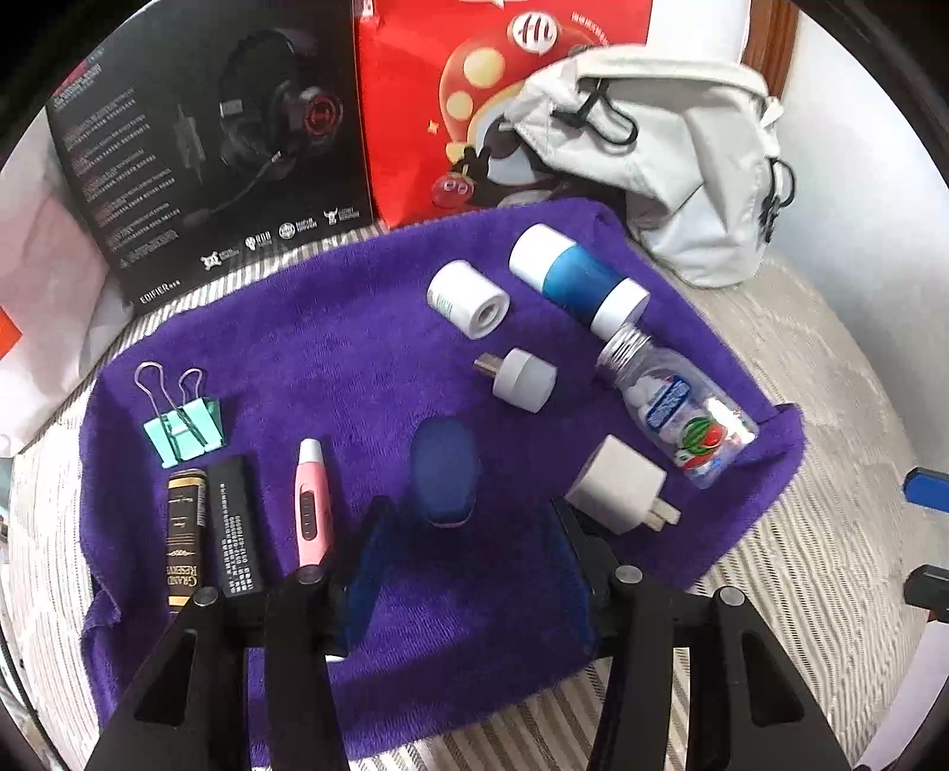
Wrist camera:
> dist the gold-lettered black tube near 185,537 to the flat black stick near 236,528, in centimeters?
They're about 3.0 cm apart.
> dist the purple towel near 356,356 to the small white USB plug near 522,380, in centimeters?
They're about 8.4 cm apart.
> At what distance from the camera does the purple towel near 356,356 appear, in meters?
Somewhere near 0.176 m.
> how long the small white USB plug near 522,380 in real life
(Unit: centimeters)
It's 3.6 cm long.
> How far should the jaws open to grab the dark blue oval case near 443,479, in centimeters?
Probably around 2.2 cm.
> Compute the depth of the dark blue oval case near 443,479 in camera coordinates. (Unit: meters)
Maybe 0.112 m.
